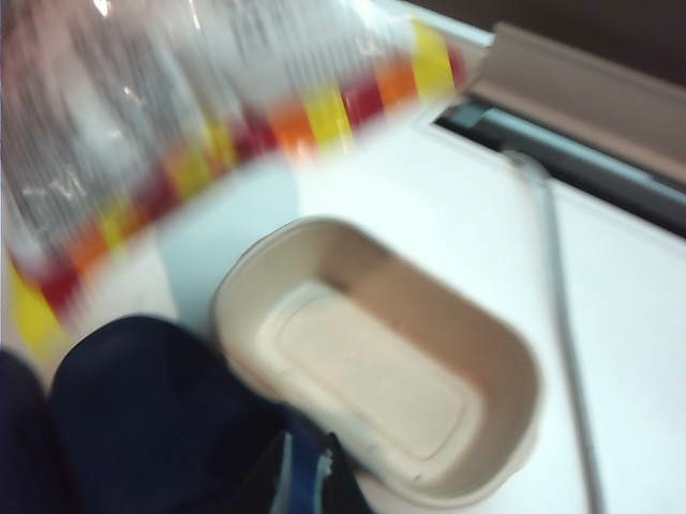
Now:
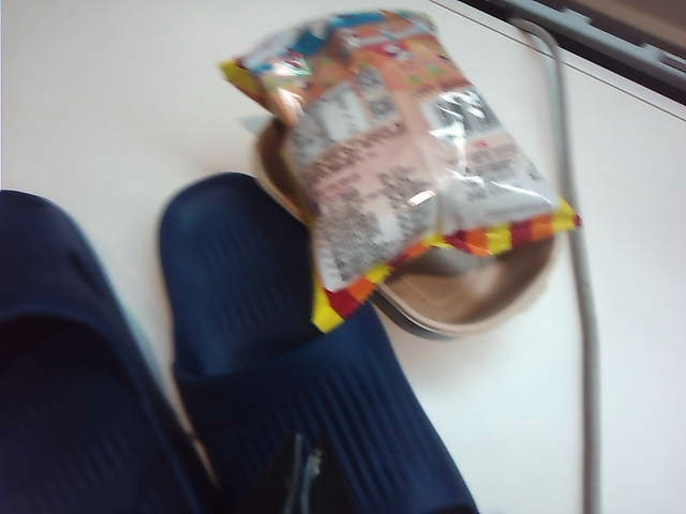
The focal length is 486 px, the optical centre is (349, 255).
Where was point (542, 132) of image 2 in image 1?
[541, 265]
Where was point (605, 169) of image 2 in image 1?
[609, 306]
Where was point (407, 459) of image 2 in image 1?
out of view
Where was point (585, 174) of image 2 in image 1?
[589, 311]
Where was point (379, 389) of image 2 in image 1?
out of view
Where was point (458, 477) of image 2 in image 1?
out of view
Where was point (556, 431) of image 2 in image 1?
out of view
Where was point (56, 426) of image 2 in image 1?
out of view
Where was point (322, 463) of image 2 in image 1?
on the gripper
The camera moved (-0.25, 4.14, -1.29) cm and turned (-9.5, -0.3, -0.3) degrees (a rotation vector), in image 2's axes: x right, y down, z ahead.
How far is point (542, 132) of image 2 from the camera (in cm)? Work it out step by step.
Match in image 1: (541, 265)
Lens distortion: small
With the camera's turn undone = (541, 265) rotated by (9.5, 0.3, 0.3) degrees = (546, 185)
Shift in y = 185 - 132 = 53 px
Pixels from centre = 185 - 255 = -70 px
Depth = (focal length × move down - pixels from centre × move ahead) / shift = (486 × 4.14 - (-70) × (-1.29)) / 53 = (2012.04 - 90.3) / 53 = 1921.74 / 53 = 36.3 cm
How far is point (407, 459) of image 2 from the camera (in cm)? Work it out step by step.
Match in image 1: out of view, so can't triangulate
Estimated depth ≈ 21.3 cm
